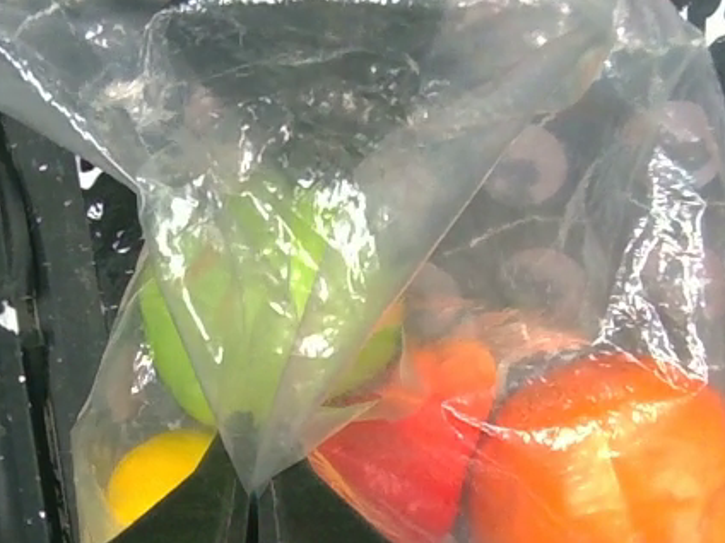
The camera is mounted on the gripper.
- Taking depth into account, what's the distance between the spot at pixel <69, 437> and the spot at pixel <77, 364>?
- about 2.9 centimeters
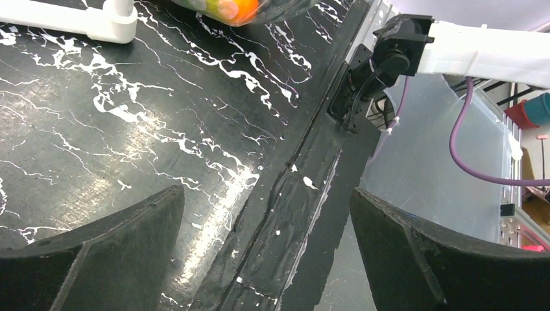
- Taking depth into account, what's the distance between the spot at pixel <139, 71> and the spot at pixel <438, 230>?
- about 36.3 centimeters
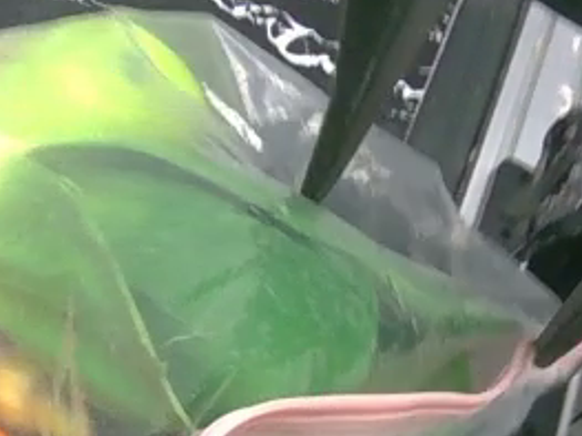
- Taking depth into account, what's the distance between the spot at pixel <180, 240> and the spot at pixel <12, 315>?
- about 4.5 centimeters
